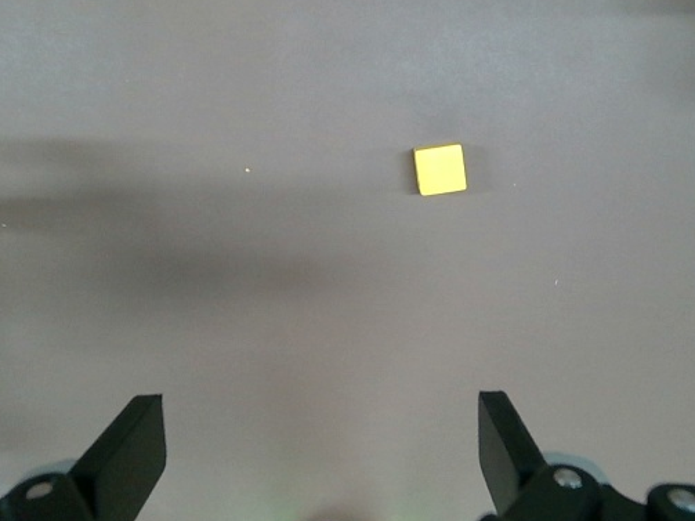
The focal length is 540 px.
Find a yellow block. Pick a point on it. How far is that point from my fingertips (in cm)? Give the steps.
Where the fingertips would meet: at (322, 402), depth ≈ 16.4 cm
Yellow block: at (441, 174), depth ≈ 57.2 cm
Ahead = object depth − fingertip depth = 57.2 − 16.4 = 40.8 cm
Right of the fingertips ≈ 10.1 cm
Down from the fingertips ≈ -9.5 cm
Straight-line distance = √(ahead² + right² + down²) = √(40.8² + 10.1² + (-9.5)²) = 43.1 cm
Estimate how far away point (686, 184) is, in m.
0.61
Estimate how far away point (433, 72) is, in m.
0.60
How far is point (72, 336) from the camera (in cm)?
68.5
